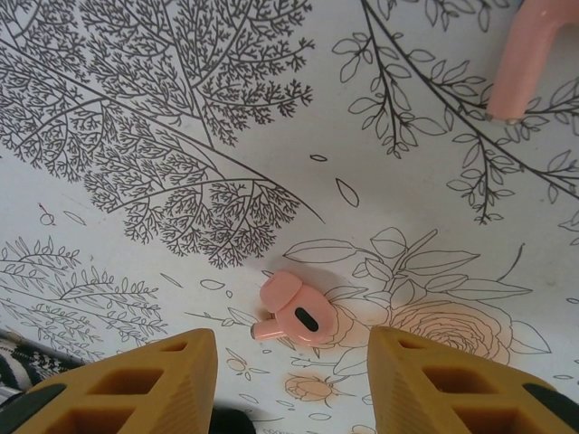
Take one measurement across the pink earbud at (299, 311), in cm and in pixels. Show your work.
True size ~ 2.0 cm
Opposite edges: (264, 303), (335, 321)
Size in pixels = sqrt((335 - 264)**2 + (321 - 303)**2) = 73 px
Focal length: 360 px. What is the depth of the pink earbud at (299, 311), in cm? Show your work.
Distance = focal length * true size / size in pixels = 360 * 2.0 / 73 = 9.9 cm
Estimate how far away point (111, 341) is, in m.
0.15
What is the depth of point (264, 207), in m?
0.09
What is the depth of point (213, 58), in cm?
7.6
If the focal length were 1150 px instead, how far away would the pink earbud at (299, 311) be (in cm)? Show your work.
Distance = focal length * true size / size in pixels = 1150 * 2.0 / 73 = 31.5 cm
